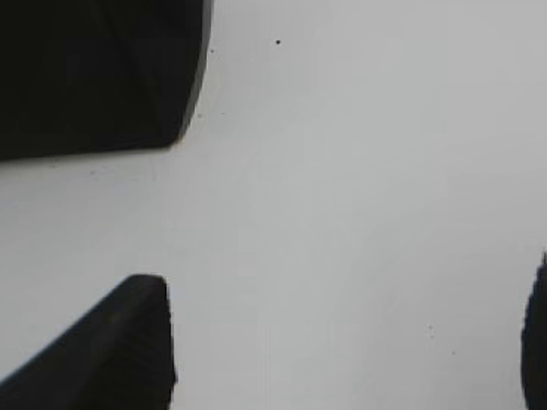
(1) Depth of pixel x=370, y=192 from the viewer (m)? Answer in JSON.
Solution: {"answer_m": 0.380}
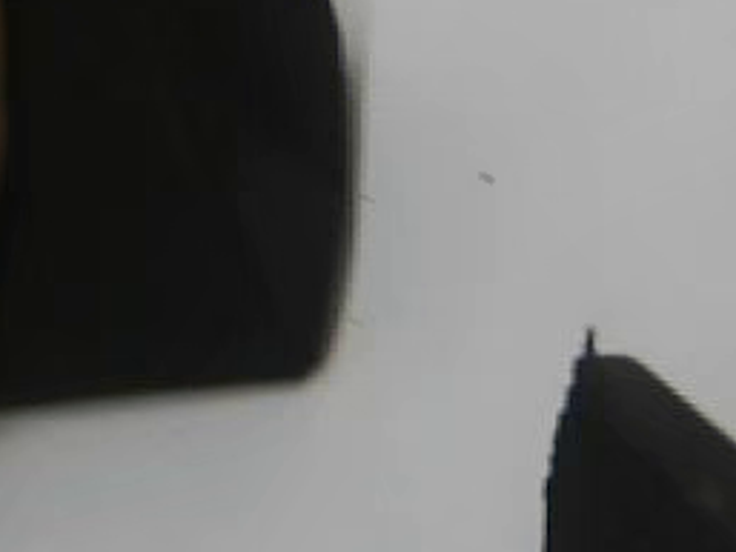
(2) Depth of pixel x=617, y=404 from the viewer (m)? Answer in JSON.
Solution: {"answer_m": 0.109}
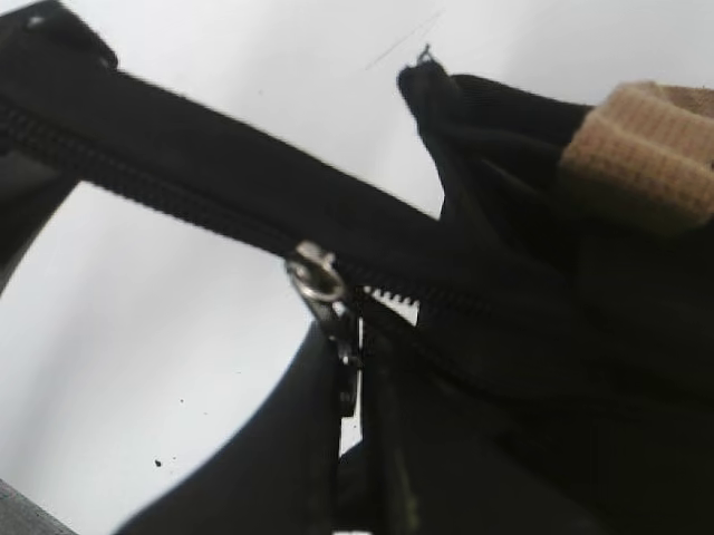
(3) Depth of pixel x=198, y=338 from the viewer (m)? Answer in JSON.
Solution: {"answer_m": 0.321}
